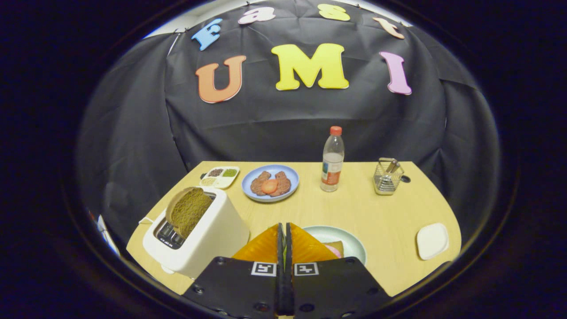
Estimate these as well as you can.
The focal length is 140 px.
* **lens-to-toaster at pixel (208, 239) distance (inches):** 6
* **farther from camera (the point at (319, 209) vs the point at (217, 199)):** point at (319, 209)
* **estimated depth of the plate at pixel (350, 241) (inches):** 10
